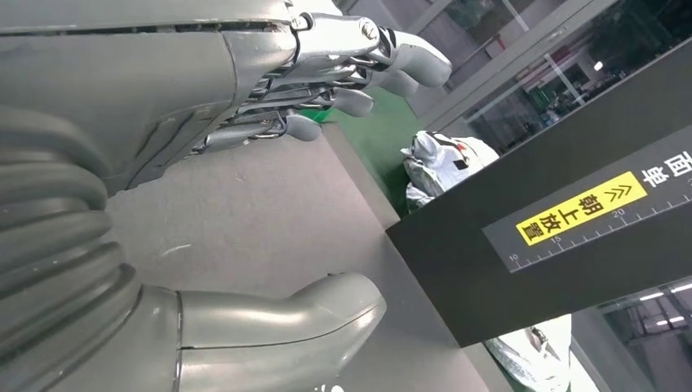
What's the camera's distance to the spot at column 188, row 284 in cm?
About 20.6 cm from the camera.
